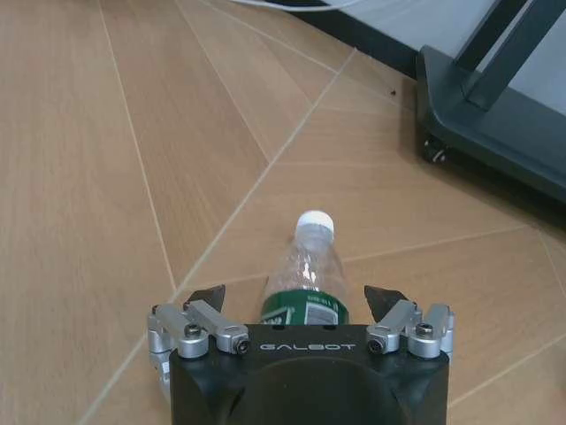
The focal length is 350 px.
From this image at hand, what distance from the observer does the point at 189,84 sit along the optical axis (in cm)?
45.8

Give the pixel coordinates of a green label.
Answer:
(305, 306)

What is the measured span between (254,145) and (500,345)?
330 mm

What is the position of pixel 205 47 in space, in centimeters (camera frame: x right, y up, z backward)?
(-11.9, 27.5, -55.9)

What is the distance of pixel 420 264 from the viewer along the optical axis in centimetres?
37.1

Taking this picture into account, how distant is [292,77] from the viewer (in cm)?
60.0

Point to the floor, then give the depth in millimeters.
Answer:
(133, 177), 310 millimeters

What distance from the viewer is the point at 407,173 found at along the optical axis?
0.506 metres

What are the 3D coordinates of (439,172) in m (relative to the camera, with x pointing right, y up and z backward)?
(0.255, 0.070, -0.547)

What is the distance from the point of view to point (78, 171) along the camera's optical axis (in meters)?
0.293

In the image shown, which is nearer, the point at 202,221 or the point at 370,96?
the point at 202,221

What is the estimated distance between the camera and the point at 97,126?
13.33 inches

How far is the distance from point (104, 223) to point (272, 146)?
22.4 centimetres

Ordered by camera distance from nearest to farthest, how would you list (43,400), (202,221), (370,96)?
(43,400)
(202,221)
(370,96)

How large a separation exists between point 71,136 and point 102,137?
0.026m

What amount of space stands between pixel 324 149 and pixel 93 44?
327 millimetres

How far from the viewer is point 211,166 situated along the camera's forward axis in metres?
0.360

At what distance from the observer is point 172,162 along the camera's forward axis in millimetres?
342

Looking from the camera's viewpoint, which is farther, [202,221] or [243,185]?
[243,185]
